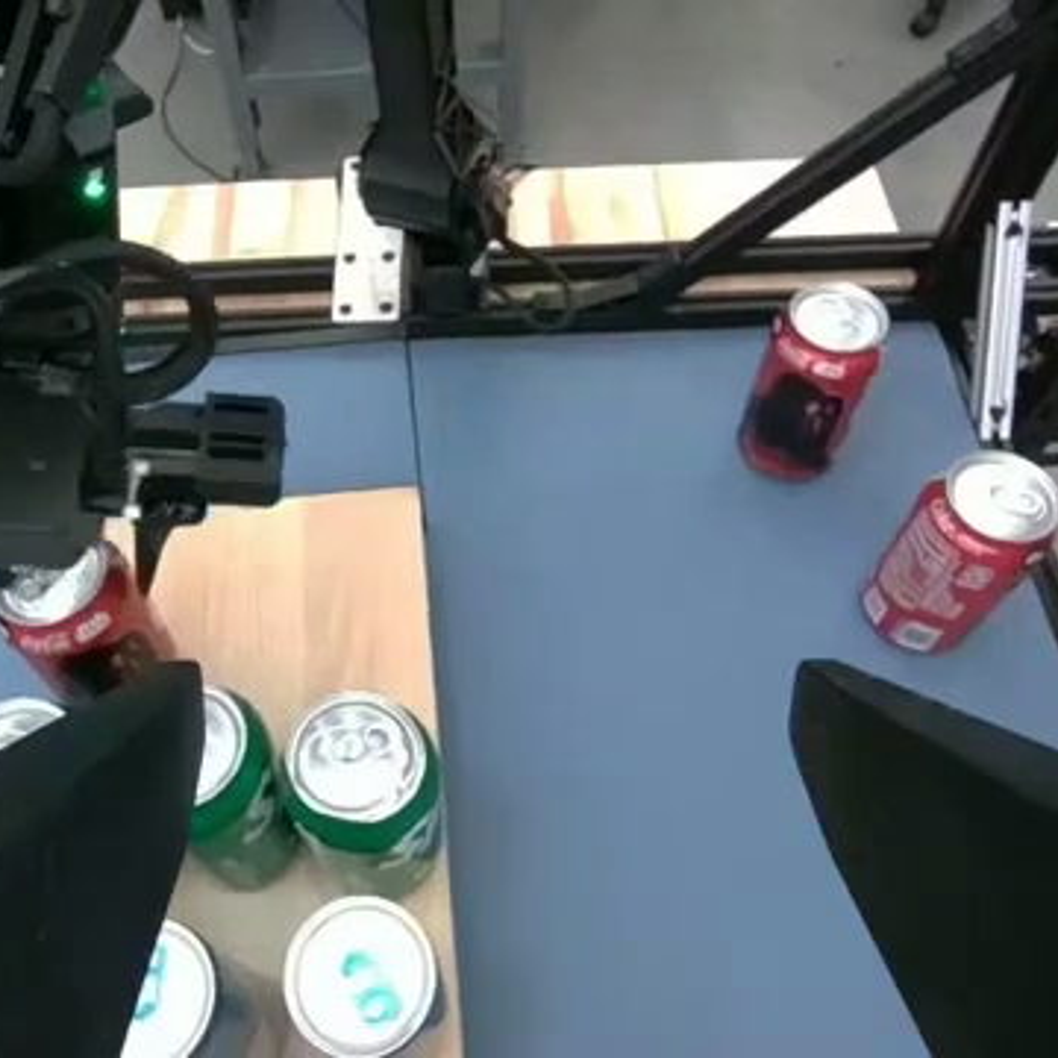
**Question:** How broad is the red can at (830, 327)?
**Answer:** 5.8 cm

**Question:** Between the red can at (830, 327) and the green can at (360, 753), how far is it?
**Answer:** 36.5 cm

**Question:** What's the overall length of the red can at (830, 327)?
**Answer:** 12.5 cm

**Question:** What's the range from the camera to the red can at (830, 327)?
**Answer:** 53.6 cm

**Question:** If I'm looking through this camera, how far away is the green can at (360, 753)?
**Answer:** 37.5 cm

